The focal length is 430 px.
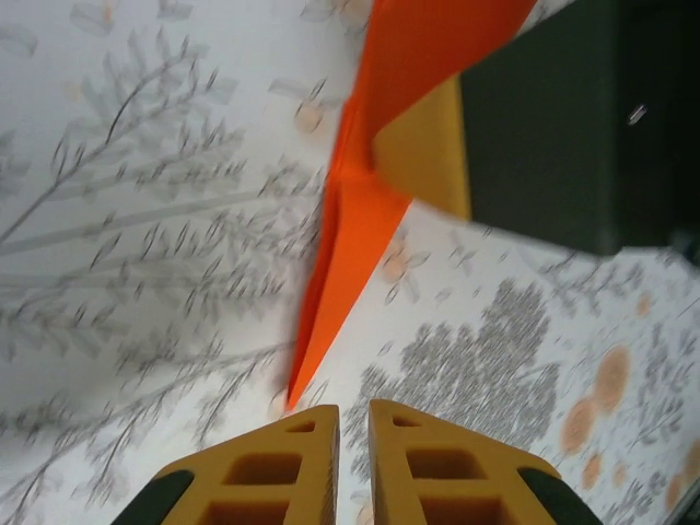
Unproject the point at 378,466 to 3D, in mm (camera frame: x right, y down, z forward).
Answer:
(5, 32, 67)

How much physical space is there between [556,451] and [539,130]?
19.6 cm

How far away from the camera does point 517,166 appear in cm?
10.0

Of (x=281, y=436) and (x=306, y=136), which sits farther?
(x=306, y=136)

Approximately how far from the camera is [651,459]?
29.9 cm

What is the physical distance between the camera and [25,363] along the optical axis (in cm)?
9.5

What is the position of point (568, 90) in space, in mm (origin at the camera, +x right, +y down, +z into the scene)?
(48, -37, 91)

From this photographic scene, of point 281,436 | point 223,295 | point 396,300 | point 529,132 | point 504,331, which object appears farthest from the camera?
point 504,331

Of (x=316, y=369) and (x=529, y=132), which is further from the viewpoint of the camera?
(x=316, y=369)

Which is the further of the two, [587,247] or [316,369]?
[316,369]

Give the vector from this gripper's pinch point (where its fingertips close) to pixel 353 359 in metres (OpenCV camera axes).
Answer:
(0.001, -0.002, 0.052)

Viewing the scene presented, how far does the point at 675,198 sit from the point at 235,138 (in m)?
0.109

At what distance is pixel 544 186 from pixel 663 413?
0.301 meters

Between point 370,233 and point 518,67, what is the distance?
67mm

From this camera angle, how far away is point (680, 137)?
9.4 cm

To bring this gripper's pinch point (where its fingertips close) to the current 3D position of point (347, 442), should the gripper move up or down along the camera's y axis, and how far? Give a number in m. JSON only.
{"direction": "down", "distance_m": 0.027}

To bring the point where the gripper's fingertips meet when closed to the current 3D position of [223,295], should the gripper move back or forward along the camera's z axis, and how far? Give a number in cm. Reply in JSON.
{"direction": "forward", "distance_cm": 2.6}

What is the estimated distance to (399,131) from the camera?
0.119 m

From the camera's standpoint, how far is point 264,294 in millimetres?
126

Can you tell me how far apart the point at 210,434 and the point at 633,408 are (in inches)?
10.85

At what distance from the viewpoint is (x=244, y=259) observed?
0.122 metres

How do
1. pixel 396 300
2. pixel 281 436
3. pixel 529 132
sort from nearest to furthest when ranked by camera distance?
1. pixel 281 436
2. pixel 529 132
3. pixel 396 300

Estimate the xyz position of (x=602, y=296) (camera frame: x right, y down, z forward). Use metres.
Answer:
(0.143, 0.019, 0.238)

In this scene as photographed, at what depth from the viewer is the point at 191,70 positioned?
10.9 centimetres

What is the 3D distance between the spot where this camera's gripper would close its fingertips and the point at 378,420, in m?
0.014

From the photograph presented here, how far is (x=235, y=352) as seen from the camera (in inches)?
4.82

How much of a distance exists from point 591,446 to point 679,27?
233 mm
